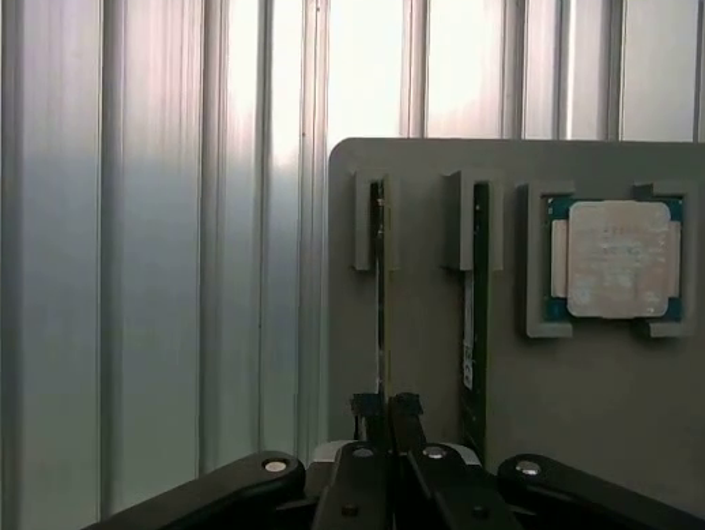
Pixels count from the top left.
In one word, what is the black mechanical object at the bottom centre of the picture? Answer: Gripper
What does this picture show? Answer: A black robot gripper is in front of a grey panel holding computer parts, including a square chip and thin upright circuit boards, with a ribbed metal wall behind.
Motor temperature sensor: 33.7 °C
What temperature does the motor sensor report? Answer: The motor sensor reports 33.7 °C.
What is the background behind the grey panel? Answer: A ribbed, shiny metal wall
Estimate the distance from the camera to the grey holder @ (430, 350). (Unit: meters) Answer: Roughly 0.21 m.
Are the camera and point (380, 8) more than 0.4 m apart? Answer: No.
